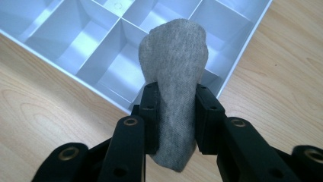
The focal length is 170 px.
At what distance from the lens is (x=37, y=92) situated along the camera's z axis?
0.208m

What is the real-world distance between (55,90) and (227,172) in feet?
0.717

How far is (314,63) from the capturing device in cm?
24.4

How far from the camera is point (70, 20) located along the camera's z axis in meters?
0.196

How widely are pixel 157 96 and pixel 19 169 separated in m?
0.211

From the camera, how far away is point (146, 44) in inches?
4.29

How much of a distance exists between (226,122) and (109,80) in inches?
6.80

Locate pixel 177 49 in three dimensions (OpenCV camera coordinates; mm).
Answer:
(9, -23, 91)

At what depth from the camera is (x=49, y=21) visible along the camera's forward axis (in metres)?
0.172

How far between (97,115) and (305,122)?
281 mm

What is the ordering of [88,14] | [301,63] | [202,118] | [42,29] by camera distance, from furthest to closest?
1. [301,63]
2. [88,14]
3. [42,29]
4. [202,118]

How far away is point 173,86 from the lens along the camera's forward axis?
9.0 centimetres

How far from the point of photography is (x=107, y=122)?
207 mm

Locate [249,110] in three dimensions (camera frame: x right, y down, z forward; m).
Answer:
(0.120, 0.026, 0.223)

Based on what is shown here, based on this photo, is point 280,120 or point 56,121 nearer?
point 56,121

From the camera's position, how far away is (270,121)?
22.2cm

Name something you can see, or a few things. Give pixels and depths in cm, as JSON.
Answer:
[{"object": "grey cloth", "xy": [175, 60], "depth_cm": 9.1}]

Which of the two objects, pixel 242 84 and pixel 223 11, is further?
pixel 242 84
